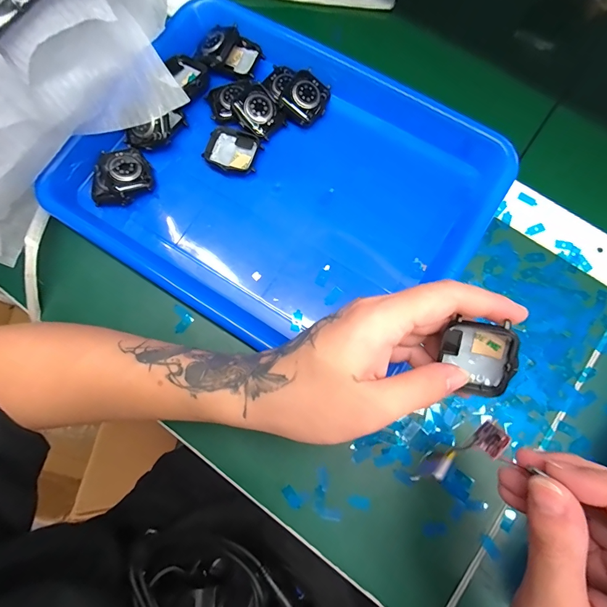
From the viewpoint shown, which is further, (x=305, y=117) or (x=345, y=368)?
(x=305, y=117)

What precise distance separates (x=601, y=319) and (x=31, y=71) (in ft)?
1.491

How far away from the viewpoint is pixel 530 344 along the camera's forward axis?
0.923ft

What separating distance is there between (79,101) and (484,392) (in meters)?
0.357

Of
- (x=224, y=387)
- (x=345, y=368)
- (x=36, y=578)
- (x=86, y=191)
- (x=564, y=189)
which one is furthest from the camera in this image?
(x=564, y=189)

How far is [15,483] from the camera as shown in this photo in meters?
0.280

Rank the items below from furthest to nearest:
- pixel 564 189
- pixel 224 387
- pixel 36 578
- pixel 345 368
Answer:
pixel 564 189, pixel 36 578, pixel 224 387, pixel 345 368

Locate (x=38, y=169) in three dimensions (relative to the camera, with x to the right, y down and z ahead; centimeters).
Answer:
(-21.4, -10.8, 28.5)

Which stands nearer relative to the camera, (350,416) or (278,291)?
(350,416)

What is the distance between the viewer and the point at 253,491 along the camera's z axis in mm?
262

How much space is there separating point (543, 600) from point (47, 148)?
416 millimetres

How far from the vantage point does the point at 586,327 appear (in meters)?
0.285

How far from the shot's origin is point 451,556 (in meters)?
0.256

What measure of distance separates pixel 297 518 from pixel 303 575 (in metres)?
0.099

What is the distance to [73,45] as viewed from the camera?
249mm

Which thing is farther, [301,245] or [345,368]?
[301,245]

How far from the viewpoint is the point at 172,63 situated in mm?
318

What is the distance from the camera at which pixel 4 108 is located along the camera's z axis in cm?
23.6

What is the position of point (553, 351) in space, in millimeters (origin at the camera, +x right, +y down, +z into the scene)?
(198, 38, 281)

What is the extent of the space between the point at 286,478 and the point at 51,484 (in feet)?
2.643

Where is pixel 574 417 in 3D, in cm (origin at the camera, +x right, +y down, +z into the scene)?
(20.7, 8.7, 27.0)

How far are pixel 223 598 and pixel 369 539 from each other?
0.495 feet

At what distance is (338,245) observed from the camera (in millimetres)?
299
